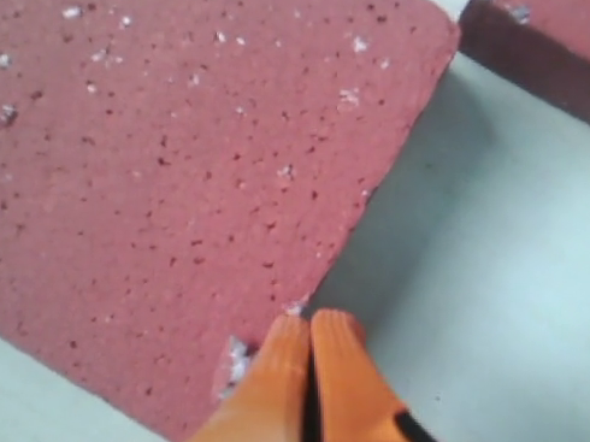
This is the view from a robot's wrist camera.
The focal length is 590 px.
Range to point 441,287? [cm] approximately 18cm
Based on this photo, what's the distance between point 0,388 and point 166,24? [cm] approximately 14cm
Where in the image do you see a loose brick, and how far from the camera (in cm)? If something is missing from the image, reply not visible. 151,153, 14cm
